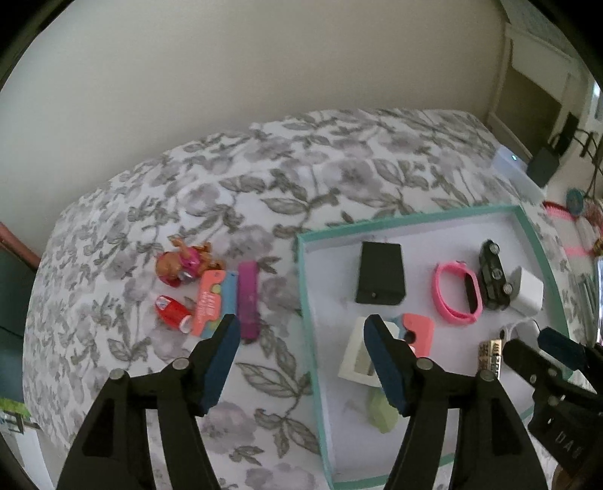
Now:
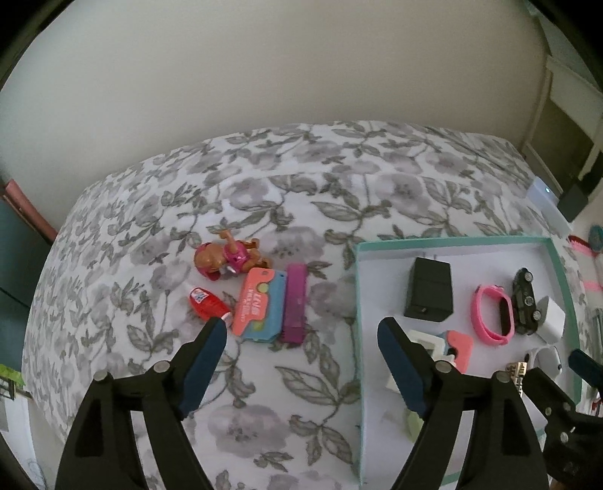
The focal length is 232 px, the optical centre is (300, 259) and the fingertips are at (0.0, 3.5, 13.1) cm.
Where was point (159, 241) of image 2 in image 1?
[127, 255]
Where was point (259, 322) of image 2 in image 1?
[214, 321]
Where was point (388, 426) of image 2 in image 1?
[352, 416]
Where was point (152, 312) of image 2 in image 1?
[127, 323]
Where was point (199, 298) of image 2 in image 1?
[163, 306]
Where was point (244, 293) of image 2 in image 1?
[200, 296]
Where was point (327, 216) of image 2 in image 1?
[275, 211]
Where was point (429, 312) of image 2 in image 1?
[380, 296]
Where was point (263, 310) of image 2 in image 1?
[217, 310]
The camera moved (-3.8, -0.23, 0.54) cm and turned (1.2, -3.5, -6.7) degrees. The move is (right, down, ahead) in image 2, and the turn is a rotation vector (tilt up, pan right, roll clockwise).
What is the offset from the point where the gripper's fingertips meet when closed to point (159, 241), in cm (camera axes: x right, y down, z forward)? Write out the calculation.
In image 1: (127, 255)
Lens distortion: too large to triangulate
Estimated depth ≈ 28.4 cm
Right of the camera ≈ -19.9 cm
Down from the camera ≈ -2.6 cm
Offset = (right, down, depth) − fingertips = (-19.9, -2.6, 28.4) − (0.0, 3.5, 13.1) = (-19.9, -6.1, 15.3) cm
Would closing now pinch that exact spot? no
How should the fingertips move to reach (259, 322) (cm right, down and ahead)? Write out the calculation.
In image 1: (214, 321)
Lens distortion: too large to triangulate
Estimated depth ≈ 20.0 cm
Right of the camera ≈ -3.7 cm
Down from the camera ≈ 5.6 cm
Offset = (right, down, depth) − fingertips = (-3.7, 5.6, 20.0) − (0.0, 3.5, 13.1) = (-3.7, 2.1, 6.9) cm
Would closing now pinch that exact spot? no
